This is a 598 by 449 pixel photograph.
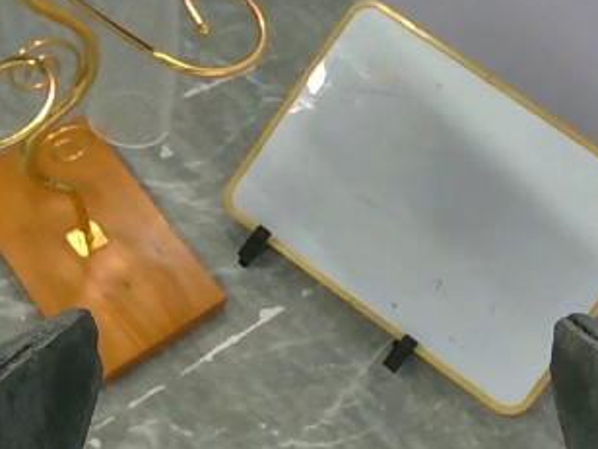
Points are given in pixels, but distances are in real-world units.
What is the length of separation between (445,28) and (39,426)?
0.661 meters

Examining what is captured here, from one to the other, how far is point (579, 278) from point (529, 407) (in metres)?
0.118

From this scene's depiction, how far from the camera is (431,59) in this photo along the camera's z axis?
60.2cm

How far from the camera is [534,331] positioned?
57.8 centimetres

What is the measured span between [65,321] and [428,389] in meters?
0.508

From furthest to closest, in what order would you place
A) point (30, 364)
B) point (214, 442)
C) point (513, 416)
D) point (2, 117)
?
1. point (2, 117)
2. point (513, 416)
3. point (214, 442)
4. point (30, 364)

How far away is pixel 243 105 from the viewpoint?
725mm

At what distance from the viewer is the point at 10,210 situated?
62.0 centimetres

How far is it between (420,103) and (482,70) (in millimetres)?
55

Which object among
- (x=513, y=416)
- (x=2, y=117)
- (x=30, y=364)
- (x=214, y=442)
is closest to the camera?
(x=30, y=364)

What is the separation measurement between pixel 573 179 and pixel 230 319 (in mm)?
291

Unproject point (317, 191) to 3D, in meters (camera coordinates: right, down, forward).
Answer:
(0.016, -0.026, 0.621)

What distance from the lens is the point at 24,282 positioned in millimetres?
593

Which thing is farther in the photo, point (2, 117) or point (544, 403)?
point (2, 117)

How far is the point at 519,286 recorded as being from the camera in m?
0.582

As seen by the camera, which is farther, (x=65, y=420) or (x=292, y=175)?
(x=292, y=175)

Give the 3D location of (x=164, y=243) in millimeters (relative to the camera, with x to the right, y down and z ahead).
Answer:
(-107, 16, 623)

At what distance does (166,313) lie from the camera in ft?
1.944

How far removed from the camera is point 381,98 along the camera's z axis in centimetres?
61.1

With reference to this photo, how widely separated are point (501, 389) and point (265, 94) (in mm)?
351

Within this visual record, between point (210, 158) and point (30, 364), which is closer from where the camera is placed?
point (30, 364)

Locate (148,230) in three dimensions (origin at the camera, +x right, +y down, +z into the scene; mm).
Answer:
(-120, 5, 627)

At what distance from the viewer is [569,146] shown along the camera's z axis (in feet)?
1.888
